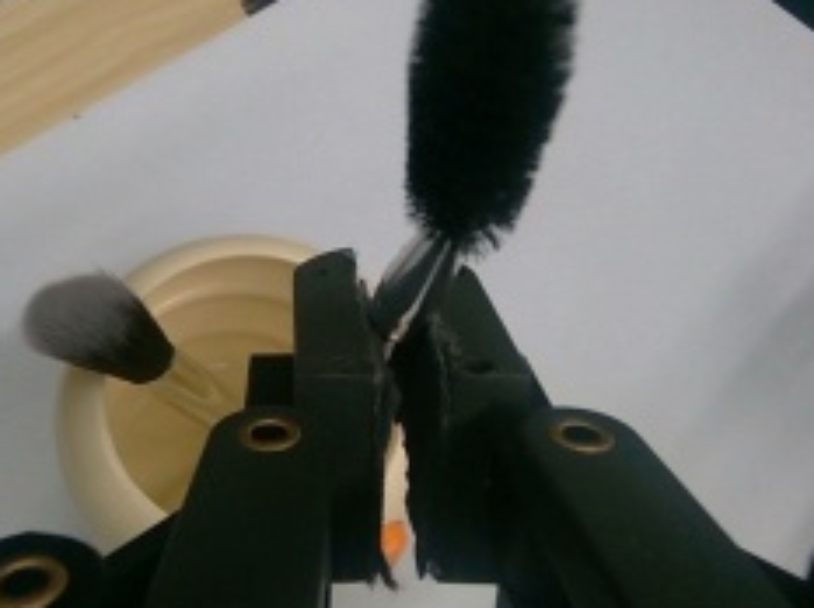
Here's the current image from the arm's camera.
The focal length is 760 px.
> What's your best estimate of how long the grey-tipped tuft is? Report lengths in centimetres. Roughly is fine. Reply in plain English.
At full length, the grey-tipped tuft measures close to 3 cm.
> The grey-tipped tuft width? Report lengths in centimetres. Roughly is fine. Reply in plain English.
A gripper closing on the grey-tipped tuft needs an opening of about 2 cm.
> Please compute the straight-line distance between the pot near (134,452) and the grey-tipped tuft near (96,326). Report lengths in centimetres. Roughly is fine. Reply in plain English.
Between the pot and the grey-tipped tuft, the distance is 4 cm.
